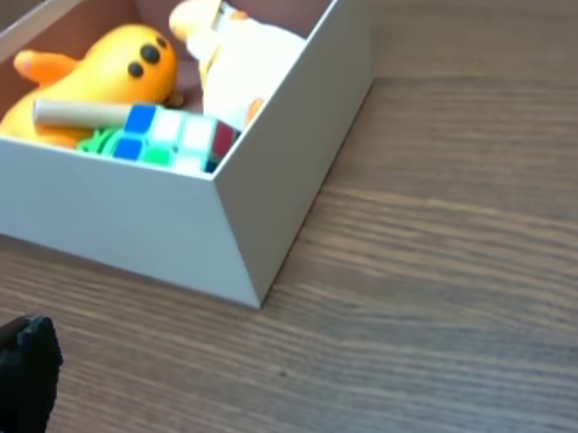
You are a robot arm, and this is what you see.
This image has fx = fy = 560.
By how much, and which way, is the orange toy off to the side of the gripper?
Approximately 12.0 cm to the left.
In gripper-forward terms, how far away is the orange toy from the tips?
Roughly 26.4 cm ahead of the tips.
